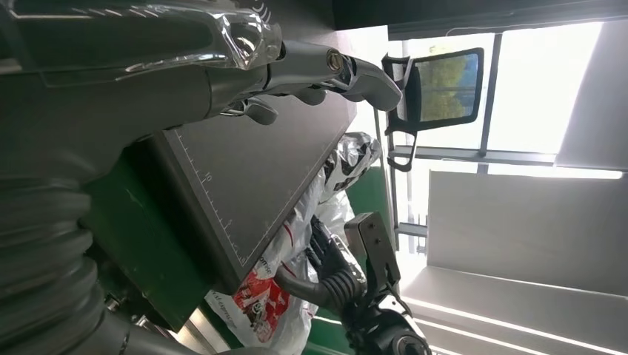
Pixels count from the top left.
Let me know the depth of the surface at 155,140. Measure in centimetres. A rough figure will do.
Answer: It's about 23 centimetres away.
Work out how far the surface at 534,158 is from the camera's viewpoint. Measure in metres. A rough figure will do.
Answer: The camera is 3.11 metres from the surface at 534,158.
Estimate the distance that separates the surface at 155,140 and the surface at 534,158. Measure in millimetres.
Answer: roughly 3674 millimetres
